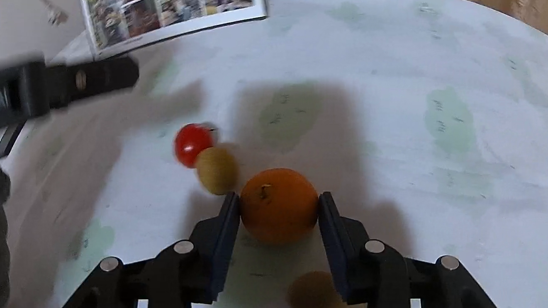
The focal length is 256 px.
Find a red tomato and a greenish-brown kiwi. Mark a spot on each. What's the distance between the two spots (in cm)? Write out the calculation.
Red tomato: pixel (192, 144), depth ≈ 15.3 cm
Greenish-brown kiwi: pixel (216, 171), depth ≈ 13.7 cm
Offset in the image plane ≈ 2.4 cm
Depth offset = 15.3 − 13.7 = 1.6 cm
Straight-line distance = √(offset in the image plane² + depth offset²) = √(2.4² + 1.6²) = 2.9 cm
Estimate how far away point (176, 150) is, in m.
0.156
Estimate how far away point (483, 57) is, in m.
0.202
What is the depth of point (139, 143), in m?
0.189
